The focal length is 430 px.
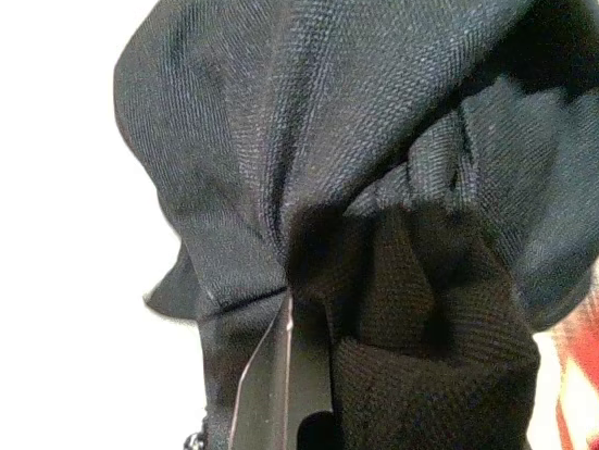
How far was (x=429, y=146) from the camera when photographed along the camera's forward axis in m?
0.10

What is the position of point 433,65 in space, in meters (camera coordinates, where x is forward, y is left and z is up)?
(0.094, -0.029, 0.035)

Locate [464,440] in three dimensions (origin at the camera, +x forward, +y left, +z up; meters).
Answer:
(0.064, -0.026, -0.034)

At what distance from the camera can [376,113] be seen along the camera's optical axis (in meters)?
0.09

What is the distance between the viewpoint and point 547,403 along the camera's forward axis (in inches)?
9.15

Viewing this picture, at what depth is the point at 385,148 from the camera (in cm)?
9.4

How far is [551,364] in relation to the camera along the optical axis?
0.24 m

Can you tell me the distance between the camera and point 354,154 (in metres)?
0.09

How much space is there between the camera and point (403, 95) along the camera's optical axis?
94 mm

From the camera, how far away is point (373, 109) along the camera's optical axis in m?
0.10

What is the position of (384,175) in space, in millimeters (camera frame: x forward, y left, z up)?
(96, -19, 11)

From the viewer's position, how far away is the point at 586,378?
0.23 m
